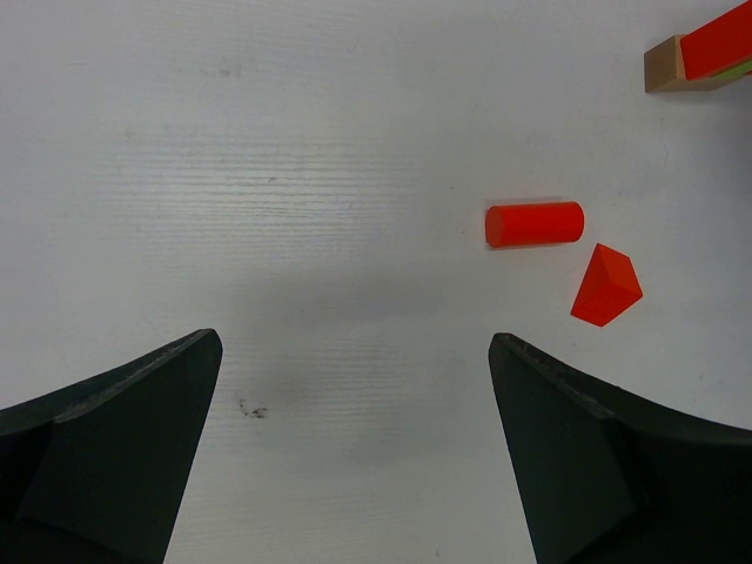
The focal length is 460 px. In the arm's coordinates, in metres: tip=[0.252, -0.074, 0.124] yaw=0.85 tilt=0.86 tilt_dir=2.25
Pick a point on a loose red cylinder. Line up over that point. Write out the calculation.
Loose red cylinder: pixel (536, 222)
Where the gripper would land: (323, 311)
Offset right in the picture ≈ 0.114 m
Offset up in the picture ≈ 0.049 m
Picture right, in the arm's axes = (cos(yaw), sin(yaw)) = (cos(0.85), sin(0.85)) = (0.660, 0.751)
Picture up, in the arm's axes = (-sin(yaw), cos(yaw)) = (-0.751, 0.660)
Move = offset right × picture right + offset up × picture up = 0.114 × (0.660, 0.751) + 0.049 × (-0.751, 0.660) = (0.038, 0.118) m
Goal = tip + move = (0.252, -0.074) + (0.038, 0.118) = (0.290, 0.044) m
Length of the move = √(0.038² + 0.118²) = 0.124 m
Lined up already (within 0.02 m)? 0.124 ≥ 0.02, so no
